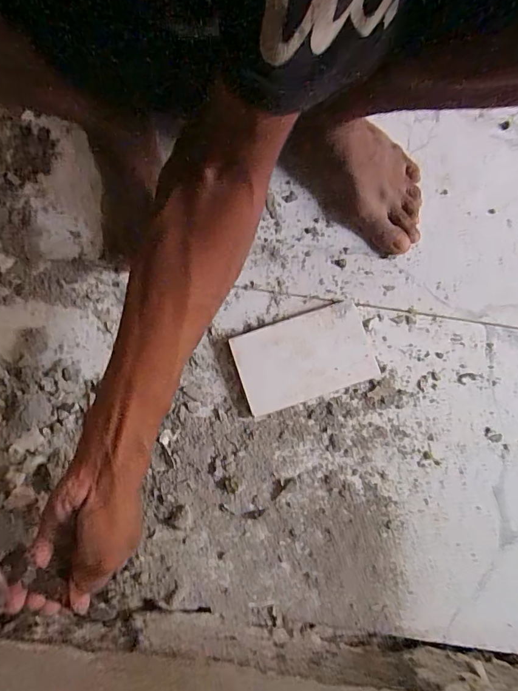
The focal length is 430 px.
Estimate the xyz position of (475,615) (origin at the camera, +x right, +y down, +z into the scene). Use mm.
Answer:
(214, 267, 413)

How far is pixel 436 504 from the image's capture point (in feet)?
1.427

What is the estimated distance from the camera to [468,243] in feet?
1.647

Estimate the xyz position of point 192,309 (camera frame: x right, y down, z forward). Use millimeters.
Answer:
(-48, -26, 311)

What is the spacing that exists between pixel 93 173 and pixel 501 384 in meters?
0.521

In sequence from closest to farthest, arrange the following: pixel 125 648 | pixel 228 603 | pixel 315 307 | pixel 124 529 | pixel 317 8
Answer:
1. pixel 317 8
2. pixel 124 529
3. pixel 125 648
4. pixel 228 603
5. pixel 315 307

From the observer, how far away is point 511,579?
0.421m

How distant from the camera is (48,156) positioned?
1.688 feet

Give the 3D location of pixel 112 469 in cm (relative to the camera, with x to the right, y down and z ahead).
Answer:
(-10.6, 9.0, 30.6)

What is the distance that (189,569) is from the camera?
417mm

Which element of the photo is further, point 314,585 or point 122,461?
point 314,585

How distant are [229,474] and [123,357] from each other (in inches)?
7.30

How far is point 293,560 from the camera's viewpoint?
16.58 inches

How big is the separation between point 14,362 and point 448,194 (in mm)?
528

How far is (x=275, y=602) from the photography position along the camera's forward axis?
1.353ft

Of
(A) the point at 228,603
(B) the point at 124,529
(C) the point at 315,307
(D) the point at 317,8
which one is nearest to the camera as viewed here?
(D) the point at 317,8

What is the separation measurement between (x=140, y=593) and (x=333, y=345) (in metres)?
0.317

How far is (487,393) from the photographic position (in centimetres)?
46.3

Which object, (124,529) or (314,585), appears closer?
(124,529)

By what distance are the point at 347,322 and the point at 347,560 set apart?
24.6 cm

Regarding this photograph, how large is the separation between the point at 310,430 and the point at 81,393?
246mm

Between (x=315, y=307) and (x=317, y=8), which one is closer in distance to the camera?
(x=317, y=8)

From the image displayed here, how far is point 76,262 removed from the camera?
0.488m
